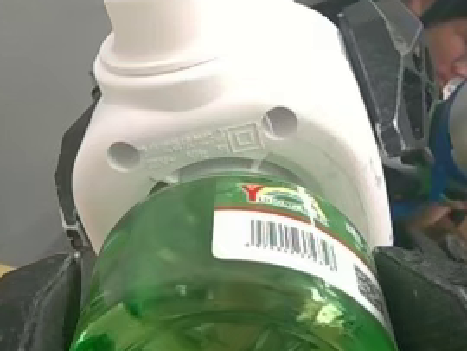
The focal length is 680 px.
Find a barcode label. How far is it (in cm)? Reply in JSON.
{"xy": [244, 234], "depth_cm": 8.7}
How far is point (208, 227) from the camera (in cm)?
9.0
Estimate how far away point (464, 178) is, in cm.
35.2
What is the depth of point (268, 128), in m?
0.108
